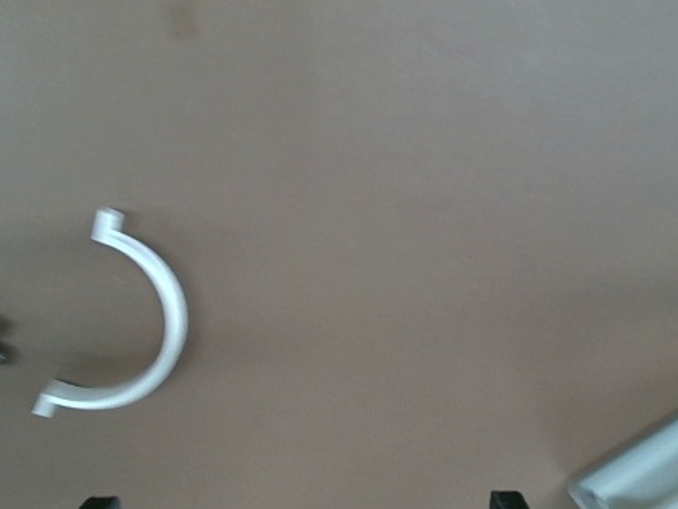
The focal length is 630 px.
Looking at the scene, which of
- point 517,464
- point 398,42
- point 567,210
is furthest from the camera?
point 517,464

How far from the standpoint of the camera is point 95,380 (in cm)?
56.7

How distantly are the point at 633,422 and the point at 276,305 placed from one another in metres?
0.37

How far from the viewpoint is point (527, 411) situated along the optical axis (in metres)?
0.60

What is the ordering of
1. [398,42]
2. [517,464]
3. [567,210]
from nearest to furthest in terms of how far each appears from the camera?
1. [398,42]
2. [567,210]
3. [517,464]

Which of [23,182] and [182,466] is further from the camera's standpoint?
[182,466]

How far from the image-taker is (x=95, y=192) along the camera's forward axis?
0.53 meters

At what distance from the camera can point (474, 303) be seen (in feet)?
1.88

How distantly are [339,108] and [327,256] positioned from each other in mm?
128

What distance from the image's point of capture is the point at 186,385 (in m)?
0.57

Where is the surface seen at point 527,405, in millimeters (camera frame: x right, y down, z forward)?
(182, 146, 597)

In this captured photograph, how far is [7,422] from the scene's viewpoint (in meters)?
0.57

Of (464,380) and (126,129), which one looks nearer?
(126,129)

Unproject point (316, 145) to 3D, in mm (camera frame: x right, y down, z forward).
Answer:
(-19, -92, 534)

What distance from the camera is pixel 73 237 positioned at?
1.768 feet

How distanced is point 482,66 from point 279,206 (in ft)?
0.68

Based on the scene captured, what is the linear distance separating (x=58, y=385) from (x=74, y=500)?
121 millimetres

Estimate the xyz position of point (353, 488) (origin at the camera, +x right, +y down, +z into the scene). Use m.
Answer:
(0.014, 0.230, 0.606)

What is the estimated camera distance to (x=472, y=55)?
0.53 metres

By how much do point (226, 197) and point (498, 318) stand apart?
0.27m

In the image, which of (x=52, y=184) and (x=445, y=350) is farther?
(x=445, y=350)

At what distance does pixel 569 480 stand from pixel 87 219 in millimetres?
523

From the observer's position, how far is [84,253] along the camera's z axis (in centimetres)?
54.2
